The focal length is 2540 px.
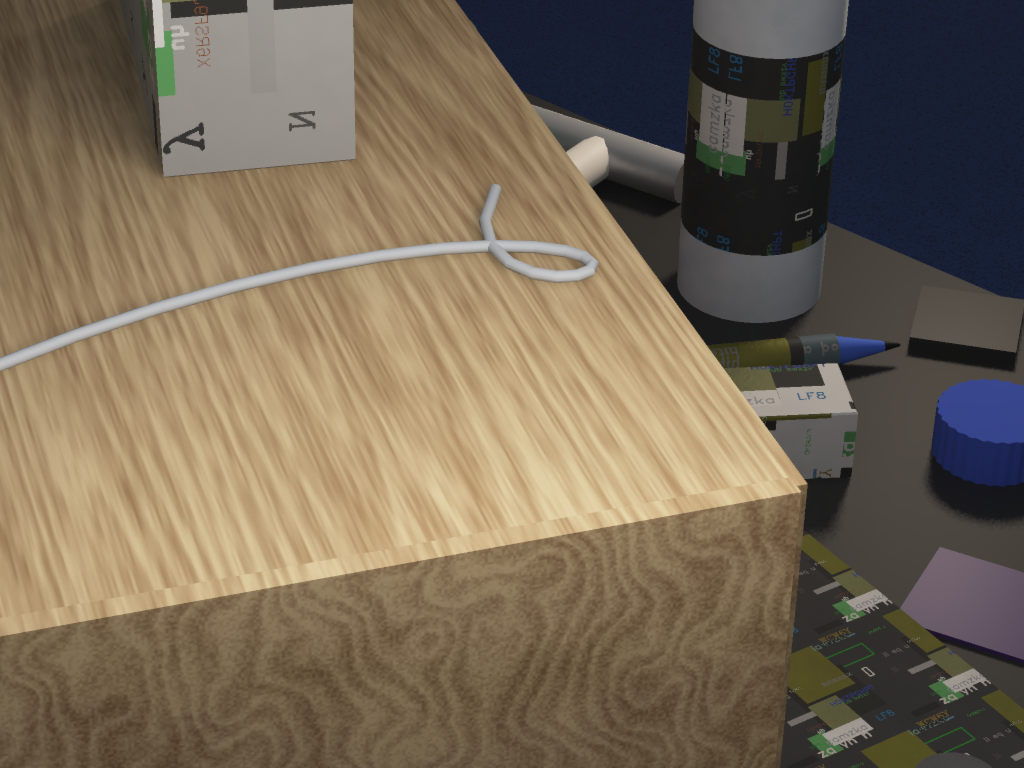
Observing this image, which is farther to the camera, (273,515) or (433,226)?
(433,226)

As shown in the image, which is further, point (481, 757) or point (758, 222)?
point (758, 222)

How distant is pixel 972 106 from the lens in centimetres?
307.6

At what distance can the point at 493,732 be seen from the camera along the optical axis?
2.272 feet

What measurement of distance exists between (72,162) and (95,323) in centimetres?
10.9

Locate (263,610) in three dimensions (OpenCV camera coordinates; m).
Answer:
(-0.063, 0.058, 0.646)

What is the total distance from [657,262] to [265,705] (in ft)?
2.40

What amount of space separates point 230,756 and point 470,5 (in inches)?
106.08

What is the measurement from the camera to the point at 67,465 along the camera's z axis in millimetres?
687

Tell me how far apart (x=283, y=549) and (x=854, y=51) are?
263.1 cm

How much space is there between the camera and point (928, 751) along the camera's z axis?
3.336 ft

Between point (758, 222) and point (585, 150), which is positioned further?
point (585, 150)

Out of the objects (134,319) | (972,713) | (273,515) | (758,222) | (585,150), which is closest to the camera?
(273,515)

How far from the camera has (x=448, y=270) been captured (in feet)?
2.55

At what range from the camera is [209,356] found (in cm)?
73.5

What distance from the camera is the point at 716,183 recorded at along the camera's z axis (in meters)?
1.28

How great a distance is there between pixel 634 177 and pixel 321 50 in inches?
24.38

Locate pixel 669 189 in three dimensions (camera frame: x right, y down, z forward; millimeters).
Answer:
(87, -108, 1408)

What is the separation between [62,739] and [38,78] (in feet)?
1.02

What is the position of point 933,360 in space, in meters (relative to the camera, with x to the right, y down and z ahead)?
(0.213, -0.012, 1.286)

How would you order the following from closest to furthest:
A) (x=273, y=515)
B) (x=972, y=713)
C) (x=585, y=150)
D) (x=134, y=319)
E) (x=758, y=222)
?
(x=273, y=515) < (x=134, y=319) < (x=972, y=713) < (x=758, y=222) < (x=585, y=150)

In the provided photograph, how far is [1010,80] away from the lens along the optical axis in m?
3.14

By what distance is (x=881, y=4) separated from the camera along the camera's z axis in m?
3.32
